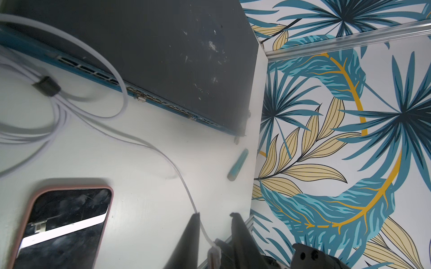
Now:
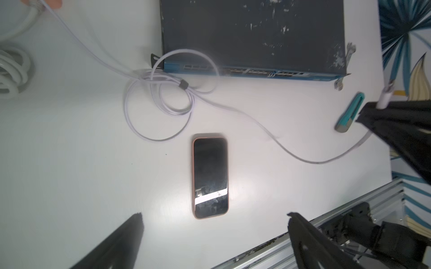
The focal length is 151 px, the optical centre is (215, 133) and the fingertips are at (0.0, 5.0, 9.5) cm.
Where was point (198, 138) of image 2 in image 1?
[50, 190]
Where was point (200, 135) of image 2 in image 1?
[57, 185]
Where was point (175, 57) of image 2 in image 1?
[40, 35]
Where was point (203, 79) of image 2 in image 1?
[100, 91]
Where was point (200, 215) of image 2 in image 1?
out of view
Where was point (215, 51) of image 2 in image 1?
[125, 63]
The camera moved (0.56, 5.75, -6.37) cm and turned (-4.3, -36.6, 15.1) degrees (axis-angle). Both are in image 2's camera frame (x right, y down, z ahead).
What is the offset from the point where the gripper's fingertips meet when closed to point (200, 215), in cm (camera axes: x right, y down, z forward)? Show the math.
In image 1: out of view, so can't triangulate
Depth ≈ 29.3 cm
Right of the camera ≈ -2.9 cm
Down from the camera ≈ 14.9 cm
Offset = (right, down, depth) - fingertips = (-2.9, 14.9, 29.3) - (0.0, 5.0, 9.5) = (-2.9, 9.9, 19.8) cm
Between the fingers? no
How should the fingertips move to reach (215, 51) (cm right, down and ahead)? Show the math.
In image 1: (125, 63)
Lens distortion: small, but non-square pixels can throw off triangulation
Depth ≈ 26.8 cm
Right of the camera ≈ 0.1 cm
Down from the camera ≈ -13.8 cm
Offset = (right, down, depth) - fingertips = (0.1, -13.8, 26.8) - (0.0, 5.0, 9.5) = (0.1, -18.8, 17.3) cm
Between the fingers? no
